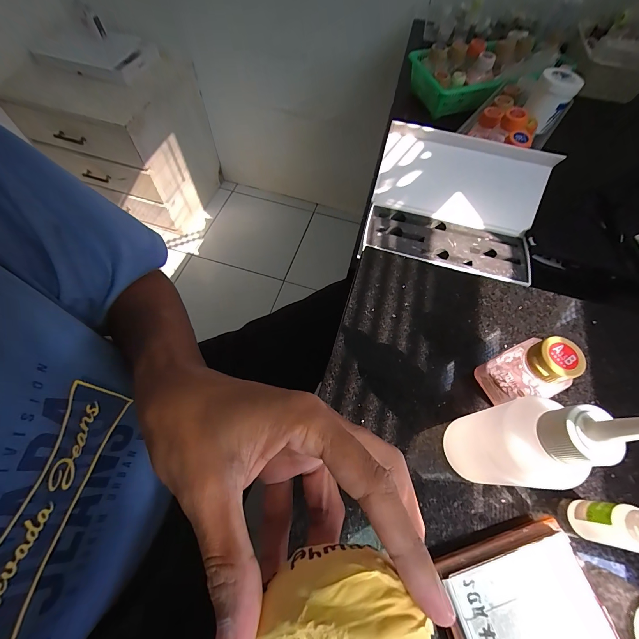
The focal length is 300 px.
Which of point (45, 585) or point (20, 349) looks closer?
point (20, 349)

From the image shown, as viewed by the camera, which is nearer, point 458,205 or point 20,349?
point 20,349

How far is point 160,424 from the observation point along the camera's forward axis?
0.140 metres

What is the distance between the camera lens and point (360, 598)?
101mm

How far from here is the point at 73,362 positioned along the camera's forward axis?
221 millimetres

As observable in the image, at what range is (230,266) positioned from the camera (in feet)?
4.176

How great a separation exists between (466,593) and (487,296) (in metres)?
0.239

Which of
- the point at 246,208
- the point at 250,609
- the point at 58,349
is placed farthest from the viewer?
the point at 246,208

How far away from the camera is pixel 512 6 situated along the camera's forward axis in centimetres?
64.9

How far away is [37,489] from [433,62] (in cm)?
76.7

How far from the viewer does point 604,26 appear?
62.5 centimetres

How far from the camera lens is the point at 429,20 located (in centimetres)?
68.4

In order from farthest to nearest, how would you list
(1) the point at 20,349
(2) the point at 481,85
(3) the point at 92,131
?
(3) the point at 92,131
(2) the point at 481,85
(1) the point at 20,349

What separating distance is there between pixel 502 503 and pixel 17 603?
34.5 cm

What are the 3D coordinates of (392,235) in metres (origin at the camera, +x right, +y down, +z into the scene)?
(0.095, -0.110, 0.395)

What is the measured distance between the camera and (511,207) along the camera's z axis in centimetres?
41.7

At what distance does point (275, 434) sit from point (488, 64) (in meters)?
0.709

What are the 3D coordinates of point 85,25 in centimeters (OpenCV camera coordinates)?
(-83.4, -104.8, 107.6)

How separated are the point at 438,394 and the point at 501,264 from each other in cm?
22.4

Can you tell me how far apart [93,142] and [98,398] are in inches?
44.16

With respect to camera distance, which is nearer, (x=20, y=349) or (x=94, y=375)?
(x=20, y=349)

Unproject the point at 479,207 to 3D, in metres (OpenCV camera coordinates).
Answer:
(0.224, -0.157, 0.424)

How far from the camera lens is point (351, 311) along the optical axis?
290mm
